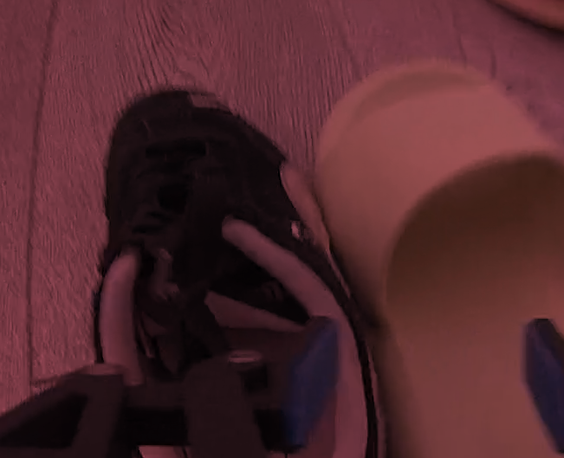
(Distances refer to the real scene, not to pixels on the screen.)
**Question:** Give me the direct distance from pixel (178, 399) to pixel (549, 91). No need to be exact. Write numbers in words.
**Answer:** thirty-four centimetres

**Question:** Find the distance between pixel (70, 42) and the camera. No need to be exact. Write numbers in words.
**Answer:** forty-two centimetres

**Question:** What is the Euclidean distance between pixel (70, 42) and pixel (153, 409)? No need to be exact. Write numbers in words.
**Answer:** thirty-eight centimetres

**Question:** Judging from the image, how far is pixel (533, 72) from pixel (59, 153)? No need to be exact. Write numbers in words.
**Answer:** twenty-nine centimetres

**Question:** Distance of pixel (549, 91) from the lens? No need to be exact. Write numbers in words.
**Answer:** thirty-six centimetres

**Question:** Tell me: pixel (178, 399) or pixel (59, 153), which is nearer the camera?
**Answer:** pixel (178, 399)

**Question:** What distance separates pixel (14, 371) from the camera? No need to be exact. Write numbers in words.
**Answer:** twenty-eight centimetres

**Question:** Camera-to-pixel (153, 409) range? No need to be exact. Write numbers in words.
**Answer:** nine centimetres

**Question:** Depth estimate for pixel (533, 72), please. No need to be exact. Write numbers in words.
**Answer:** thirty-seven centimetres

